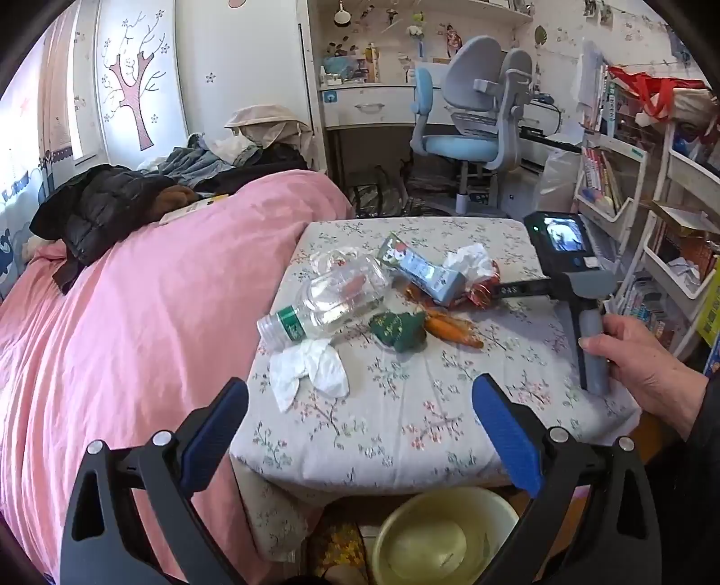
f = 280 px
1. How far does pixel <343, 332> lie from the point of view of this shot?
0.341 m
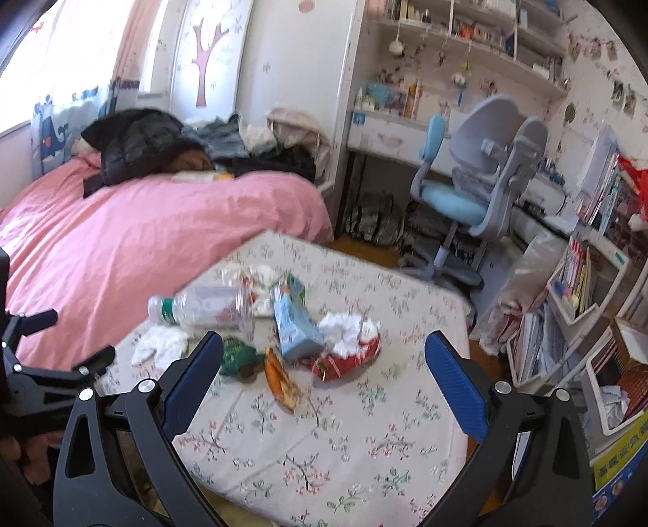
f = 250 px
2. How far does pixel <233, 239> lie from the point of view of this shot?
0.520 m
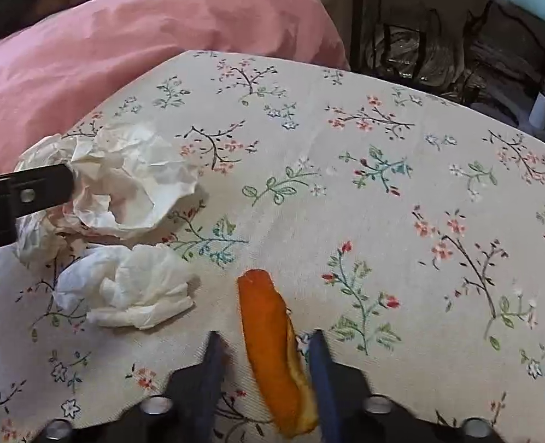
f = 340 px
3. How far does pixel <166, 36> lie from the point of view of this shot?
0.311 m
